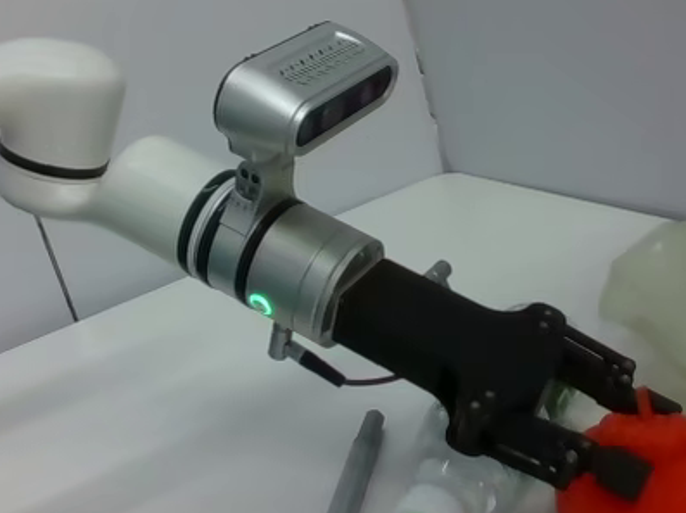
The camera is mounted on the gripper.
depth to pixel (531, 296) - 74.3cm.
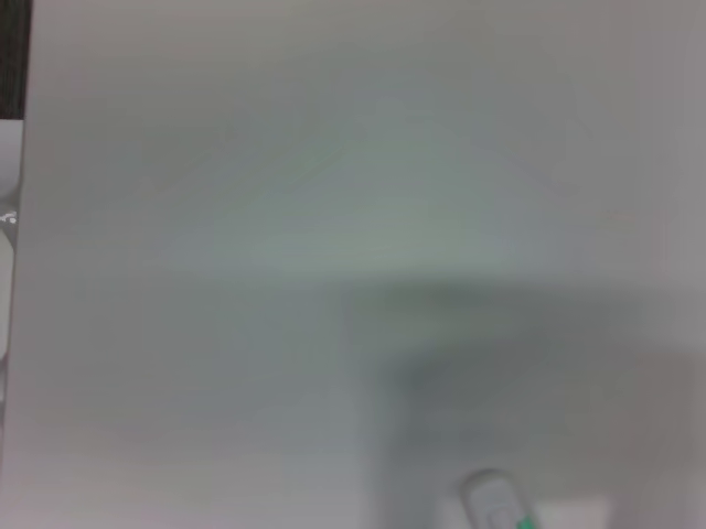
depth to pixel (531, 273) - 19.5cm.
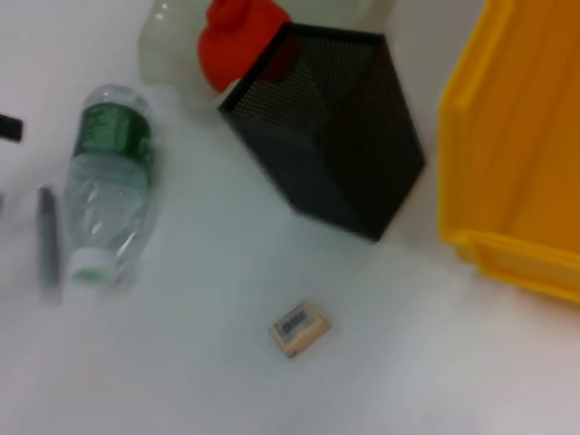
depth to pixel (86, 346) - 39.8cm.
